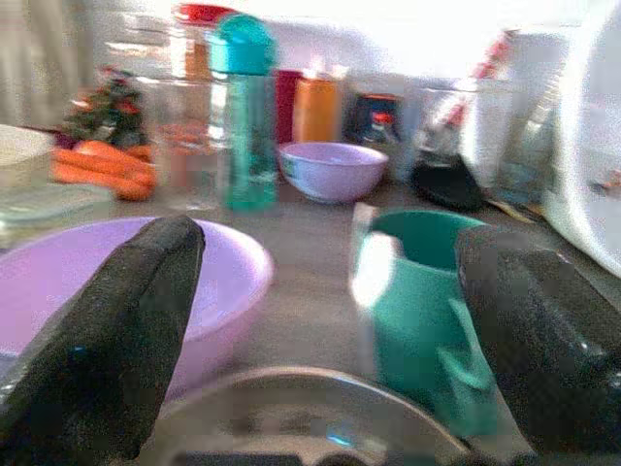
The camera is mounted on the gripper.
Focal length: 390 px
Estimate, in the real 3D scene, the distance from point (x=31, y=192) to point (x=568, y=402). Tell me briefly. Roughly 41.4 centimetres.
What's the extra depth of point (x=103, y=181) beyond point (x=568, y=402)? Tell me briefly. 38.6 centimetres behind.
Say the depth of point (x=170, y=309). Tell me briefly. Its depth is about 7.6 centimetres.
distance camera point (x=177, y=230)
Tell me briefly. Estimated at 8.3 centimetres.
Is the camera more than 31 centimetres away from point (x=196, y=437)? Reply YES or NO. NO
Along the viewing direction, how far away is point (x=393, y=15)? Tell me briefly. Maybe 61.7 centimetres.
